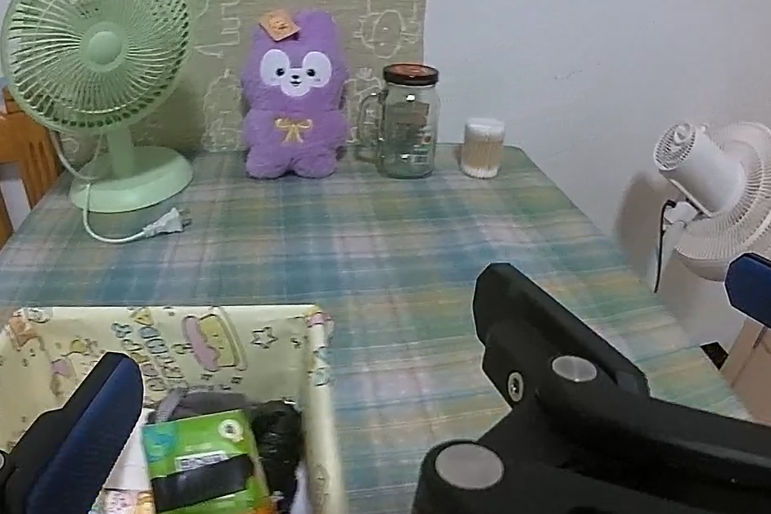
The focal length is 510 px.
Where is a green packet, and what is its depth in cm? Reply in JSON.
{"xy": [207, 471], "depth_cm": 20.6}
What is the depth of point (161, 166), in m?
0.64
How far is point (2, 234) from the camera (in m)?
0.73
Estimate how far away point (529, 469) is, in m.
0.05
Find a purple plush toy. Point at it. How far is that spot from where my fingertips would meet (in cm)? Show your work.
Where the fingertips would meet: at (337, 349), depth ≈ 13.1 cm
Purple plush toy: at (293, 107), depth ≈ 62.0 cm
Forward = object depth - fingertip depth = 62.0 - 13.1 = 48.9 cm
Right of the fingertips ≈ -5.6 cm
Down from the fingertips ≈ -17.2 cm
Total distance = sqrt(forward^2 + right^2 + down^2) = sqrt(48.9^2 + (-5.6)^2 + (-17.2)^2) = 52.1 cm
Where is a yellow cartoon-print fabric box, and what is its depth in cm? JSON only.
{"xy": [203, 349], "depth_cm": 28.5}
